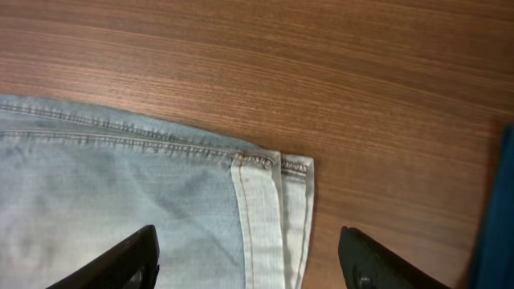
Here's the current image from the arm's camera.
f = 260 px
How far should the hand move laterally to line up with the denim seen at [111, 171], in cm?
From here, 14.0cm to the left.
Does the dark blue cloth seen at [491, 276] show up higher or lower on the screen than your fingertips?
In the 2D image, the dark blue cloth seen at [491, 276] appears lower than the fingertips.
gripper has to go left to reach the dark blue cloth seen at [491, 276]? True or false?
false
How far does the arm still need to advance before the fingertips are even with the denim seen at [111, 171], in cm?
Approximately 14.4cm.
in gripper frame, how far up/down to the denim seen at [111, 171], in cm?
It's 5.8cm down in the gripper's frame.
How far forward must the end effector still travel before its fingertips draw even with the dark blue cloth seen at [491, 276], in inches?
2.8in in the pointing direction.
